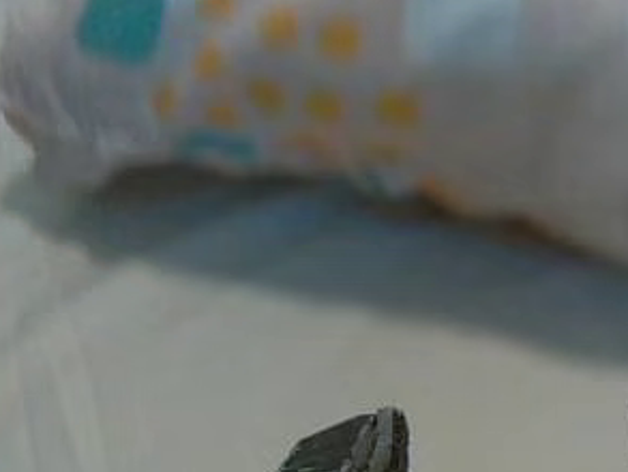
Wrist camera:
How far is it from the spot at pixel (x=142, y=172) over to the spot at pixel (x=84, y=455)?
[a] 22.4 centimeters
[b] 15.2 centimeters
b
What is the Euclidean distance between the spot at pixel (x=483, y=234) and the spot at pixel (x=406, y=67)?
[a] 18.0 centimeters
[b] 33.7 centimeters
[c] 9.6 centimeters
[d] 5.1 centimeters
c
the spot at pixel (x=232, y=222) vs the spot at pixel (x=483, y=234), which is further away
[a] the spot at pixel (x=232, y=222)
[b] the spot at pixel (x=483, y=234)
a
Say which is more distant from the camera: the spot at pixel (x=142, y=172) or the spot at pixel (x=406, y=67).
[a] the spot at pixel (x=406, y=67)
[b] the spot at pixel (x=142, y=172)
b
